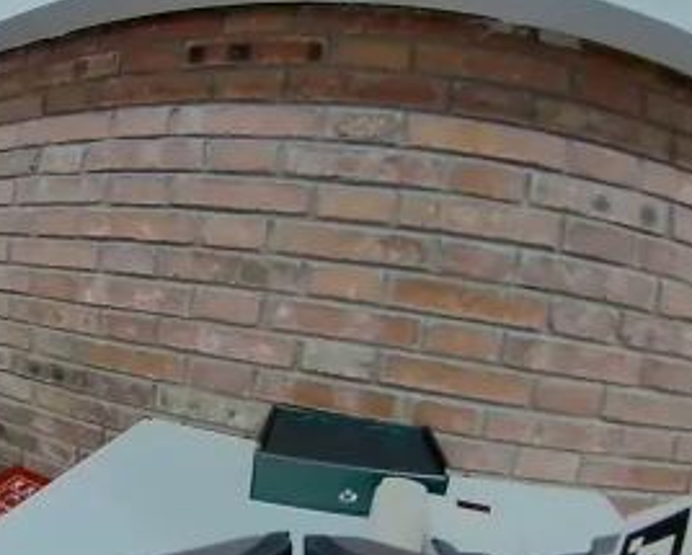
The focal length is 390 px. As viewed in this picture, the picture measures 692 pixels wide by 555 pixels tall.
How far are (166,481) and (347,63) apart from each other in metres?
0.658

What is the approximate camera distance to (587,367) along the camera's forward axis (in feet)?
1.819

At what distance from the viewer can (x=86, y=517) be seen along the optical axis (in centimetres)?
32.8

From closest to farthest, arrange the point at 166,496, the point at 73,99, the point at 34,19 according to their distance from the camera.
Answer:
the point at 166,496
the point at 34,19
the point at 73,99

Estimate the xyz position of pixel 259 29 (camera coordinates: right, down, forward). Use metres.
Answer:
(-0.128, -0.404, 0.582)

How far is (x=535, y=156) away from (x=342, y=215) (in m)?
0.299

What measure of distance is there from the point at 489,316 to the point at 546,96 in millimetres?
341

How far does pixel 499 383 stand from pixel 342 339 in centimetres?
25.0

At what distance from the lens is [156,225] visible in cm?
60.3

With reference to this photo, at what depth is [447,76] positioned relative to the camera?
562mm

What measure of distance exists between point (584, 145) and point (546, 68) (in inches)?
5.09

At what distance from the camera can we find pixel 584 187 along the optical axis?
551 mm

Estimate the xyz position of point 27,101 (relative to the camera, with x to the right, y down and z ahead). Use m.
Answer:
(-0.623, -0.384, 0.620)

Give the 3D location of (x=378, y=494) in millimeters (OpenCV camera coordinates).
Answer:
(37, 217, 356)

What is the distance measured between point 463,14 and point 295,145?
33.2 centimetres

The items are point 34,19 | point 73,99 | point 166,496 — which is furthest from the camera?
point 73,99

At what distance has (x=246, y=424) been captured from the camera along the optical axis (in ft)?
1.959

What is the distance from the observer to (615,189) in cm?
54.7

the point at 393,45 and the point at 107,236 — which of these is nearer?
the point at 393,45

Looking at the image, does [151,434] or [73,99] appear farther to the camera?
[73,99]

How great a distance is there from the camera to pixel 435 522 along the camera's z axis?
346 mm

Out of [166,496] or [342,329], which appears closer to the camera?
[166,496]

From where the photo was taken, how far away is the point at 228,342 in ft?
1.958
